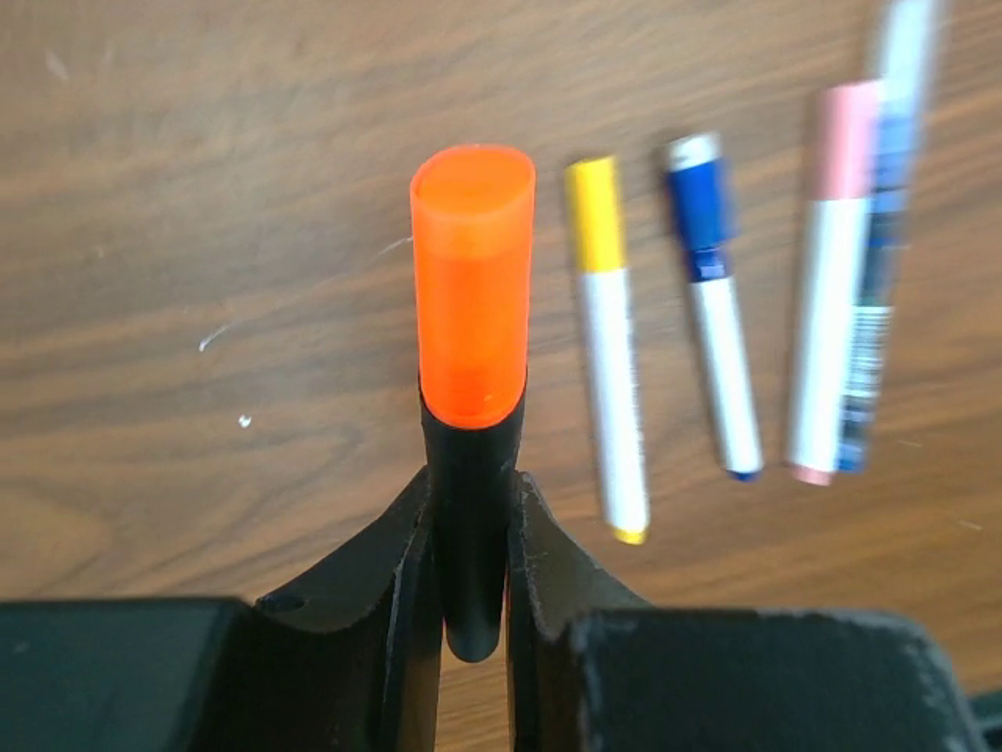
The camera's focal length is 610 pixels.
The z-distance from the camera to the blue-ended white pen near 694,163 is 163 millimeters.
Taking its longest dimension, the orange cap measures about 38 millimeters.
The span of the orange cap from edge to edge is 14 millimeters.
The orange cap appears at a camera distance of 73 millimeters.
